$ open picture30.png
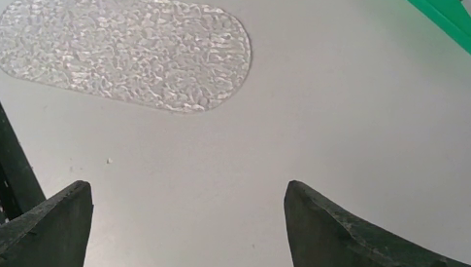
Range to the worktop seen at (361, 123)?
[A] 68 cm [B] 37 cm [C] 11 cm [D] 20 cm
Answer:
B
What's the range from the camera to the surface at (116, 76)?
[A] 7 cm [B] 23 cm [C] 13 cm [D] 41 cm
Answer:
D
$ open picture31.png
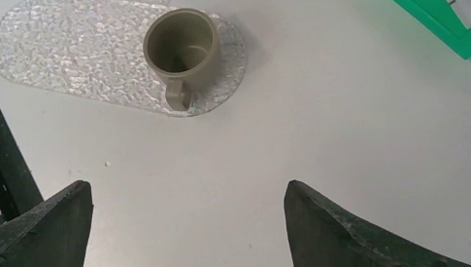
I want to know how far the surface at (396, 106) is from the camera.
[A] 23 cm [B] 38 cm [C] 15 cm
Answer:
B
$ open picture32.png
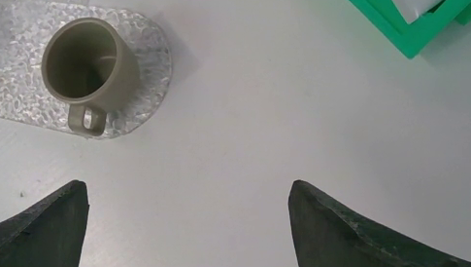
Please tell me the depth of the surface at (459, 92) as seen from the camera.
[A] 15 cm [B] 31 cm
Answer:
B
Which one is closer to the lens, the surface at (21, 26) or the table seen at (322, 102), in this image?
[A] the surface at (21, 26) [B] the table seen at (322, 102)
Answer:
B
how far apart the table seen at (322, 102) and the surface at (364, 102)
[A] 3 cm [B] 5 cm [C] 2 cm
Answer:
A
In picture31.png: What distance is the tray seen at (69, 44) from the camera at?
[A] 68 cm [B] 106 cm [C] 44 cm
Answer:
C
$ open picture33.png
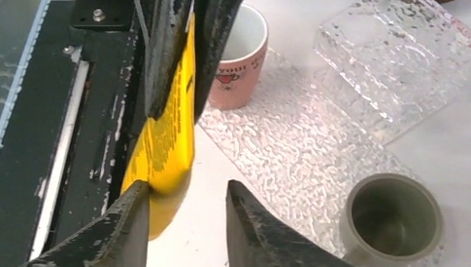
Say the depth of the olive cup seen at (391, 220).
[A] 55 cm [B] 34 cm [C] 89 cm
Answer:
B
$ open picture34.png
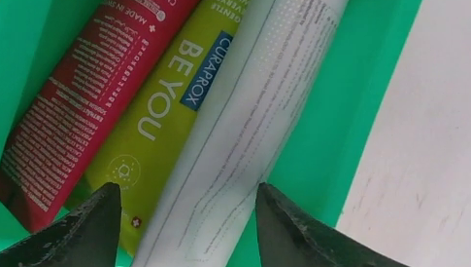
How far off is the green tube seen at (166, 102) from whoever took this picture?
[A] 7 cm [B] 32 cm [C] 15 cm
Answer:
C
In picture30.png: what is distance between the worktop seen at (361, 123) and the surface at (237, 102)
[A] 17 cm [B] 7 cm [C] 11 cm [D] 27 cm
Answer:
C
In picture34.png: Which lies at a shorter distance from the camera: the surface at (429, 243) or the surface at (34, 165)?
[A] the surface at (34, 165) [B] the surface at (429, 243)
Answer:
A
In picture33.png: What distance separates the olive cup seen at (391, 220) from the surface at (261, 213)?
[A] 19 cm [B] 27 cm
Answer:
B
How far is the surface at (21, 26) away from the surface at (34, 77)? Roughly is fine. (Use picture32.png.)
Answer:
6 cm
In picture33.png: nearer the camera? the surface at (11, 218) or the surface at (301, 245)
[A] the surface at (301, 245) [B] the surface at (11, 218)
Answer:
A
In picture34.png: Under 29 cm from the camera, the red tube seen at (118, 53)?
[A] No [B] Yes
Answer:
B
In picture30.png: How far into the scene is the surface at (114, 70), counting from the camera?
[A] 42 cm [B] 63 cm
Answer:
A
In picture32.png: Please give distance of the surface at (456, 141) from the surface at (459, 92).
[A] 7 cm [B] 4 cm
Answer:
B
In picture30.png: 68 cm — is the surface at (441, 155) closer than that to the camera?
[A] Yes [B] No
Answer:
A
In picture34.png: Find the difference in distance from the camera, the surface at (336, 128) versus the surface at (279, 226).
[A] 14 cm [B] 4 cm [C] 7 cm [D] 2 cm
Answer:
B
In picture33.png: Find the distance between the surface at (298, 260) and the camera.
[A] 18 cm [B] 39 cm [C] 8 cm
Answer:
C
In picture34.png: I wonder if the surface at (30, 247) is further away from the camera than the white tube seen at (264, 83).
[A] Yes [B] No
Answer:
B
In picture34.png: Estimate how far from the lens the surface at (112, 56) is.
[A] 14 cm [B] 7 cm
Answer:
A
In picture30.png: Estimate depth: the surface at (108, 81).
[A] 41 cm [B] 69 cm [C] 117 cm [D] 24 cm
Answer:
A
